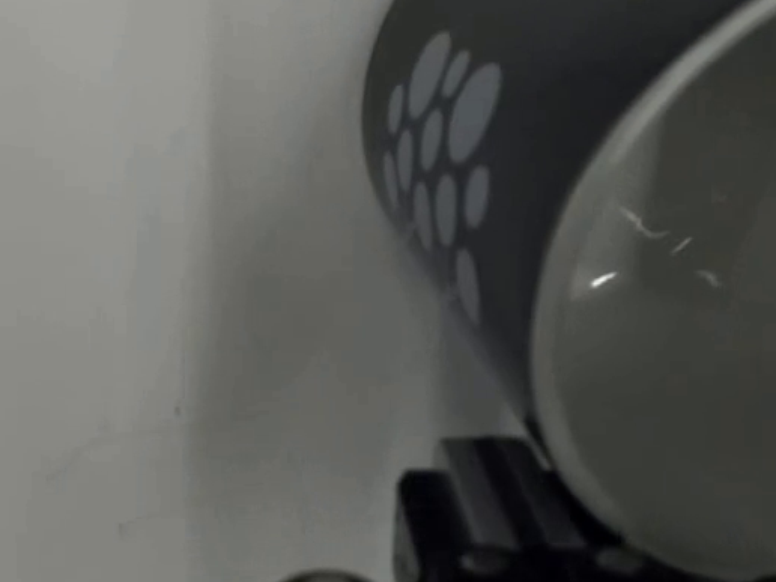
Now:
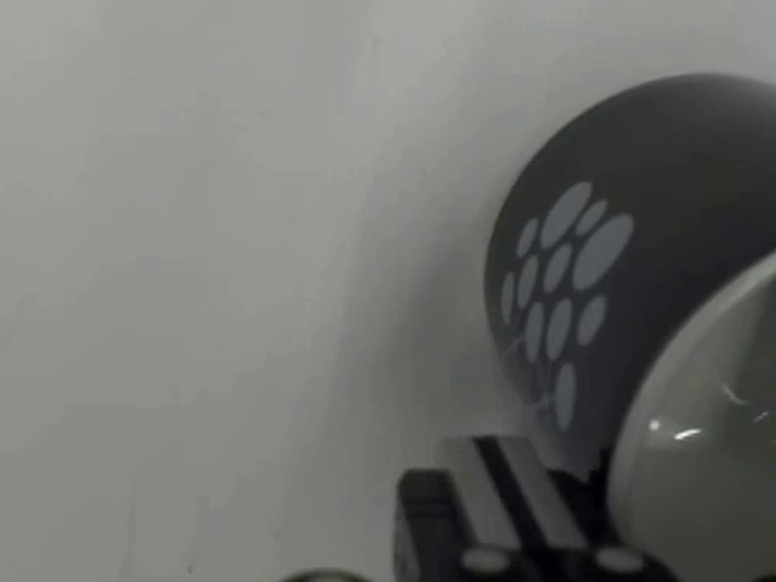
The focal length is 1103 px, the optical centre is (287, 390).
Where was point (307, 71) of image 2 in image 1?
out of view
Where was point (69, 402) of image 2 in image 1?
[6, 238]
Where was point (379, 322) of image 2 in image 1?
[352, 85]
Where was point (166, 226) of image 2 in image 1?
[85, 0]
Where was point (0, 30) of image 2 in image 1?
out of view
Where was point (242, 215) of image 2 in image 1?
out of view
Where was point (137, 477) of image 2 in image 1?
[100, 316]
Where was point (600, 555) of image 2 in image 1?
on the gripper
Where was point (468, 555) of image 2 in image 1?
on the gripper
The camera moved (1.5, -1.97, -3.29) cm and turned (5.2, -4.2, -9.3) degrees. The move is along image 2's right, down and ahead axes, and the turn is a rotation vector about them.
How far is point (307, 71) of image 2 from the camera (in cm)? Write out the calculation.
Match in image 1: out of view, so can't triangulate
Depth ≈ 22.5 cm
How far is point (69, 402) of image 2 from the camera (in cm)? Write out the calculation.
Match in image 1: (6, 238)
Lens distortion: small
Without the rotation = (6, 238) rotated by (-5.2, 4.2, 9.3) degrees = (112, 304)
Parallax in y = 304 - 402 = -98 px
Pixels from centre = 304 - 390 = -86 px
Depth = (focal length × move down - pixels from centre × move ahead) / parallax = (1103 × (-1.97) - (-86) × (-3.29)) / (-98) = (-2172.91 - 282.94) / (-98) = -2455.85 / (-98) = 25.1 cm
